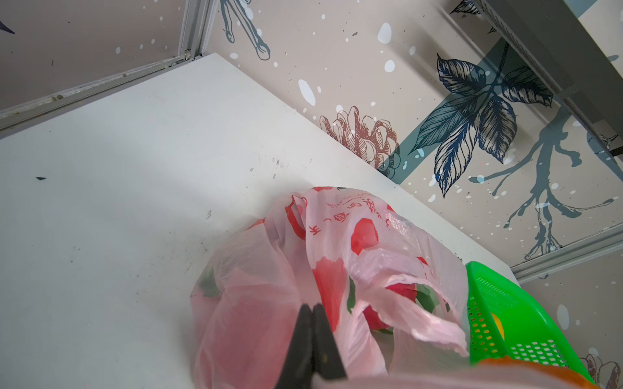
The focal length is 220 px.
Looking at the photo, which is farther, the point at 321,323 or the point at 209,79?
the point at 209,79

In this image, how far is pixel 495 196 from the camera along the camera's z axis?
2.136 ft

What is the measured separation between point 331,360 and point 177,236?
22.9cm

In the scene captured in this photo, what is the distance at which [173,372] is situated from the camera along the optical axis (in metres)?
0.176

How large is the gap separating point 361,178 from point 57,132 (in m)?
0.509

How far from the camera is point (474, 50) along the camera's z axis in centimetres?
46.0

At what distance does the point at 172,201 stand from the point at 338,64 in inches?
17.46

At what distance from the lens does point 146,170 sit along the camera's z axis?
0.858 ft

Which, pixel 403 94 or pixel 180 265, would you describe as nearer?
pixel 180 265

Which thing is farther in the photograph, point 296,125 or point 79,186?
point 296,125

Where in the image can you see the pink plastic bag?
(336, 263)

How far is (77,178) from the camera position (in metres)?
0.218

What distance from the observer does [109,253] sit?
19.8 cm

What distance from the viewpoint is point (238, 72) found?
515 millimetres

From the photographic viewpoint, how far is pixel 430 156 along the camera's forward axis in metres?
0.608

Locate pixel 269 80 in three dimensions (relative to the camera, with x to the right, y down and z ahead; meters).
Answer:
(-0.101, -0.254, 0.548)

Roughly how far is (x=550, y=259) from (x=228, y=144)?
3.413ft

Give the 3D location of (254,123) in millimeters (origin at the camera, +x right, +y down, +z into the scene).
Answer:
(-111, -123, 436)
